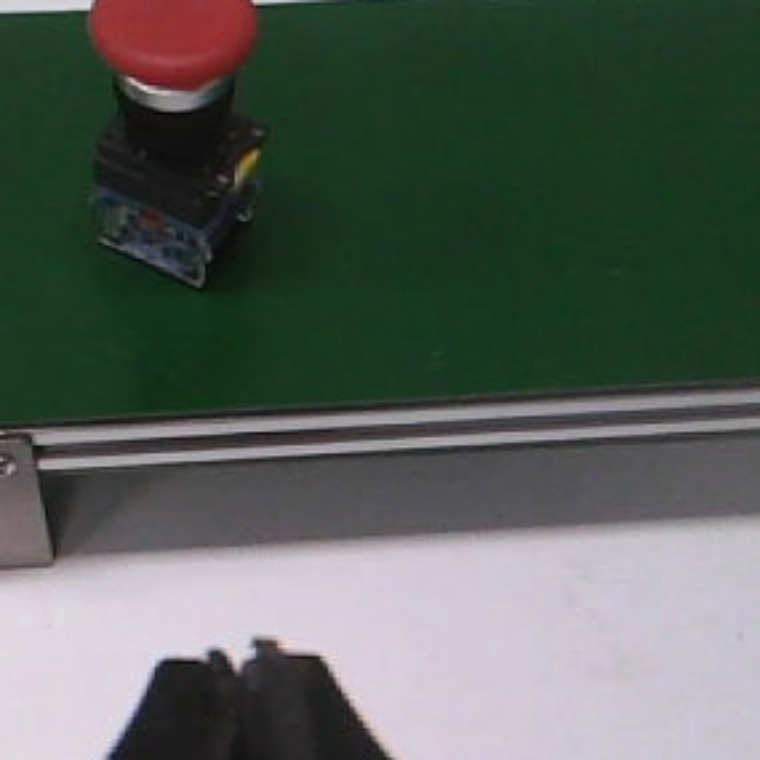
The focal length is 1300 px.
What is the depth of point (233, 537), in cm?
38.9
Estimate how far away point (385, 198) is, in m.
0.366
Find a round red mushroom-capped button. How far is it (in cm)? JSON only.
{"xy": [172, 20], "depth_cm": 29.6}
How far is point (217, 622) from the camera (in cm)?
37.4
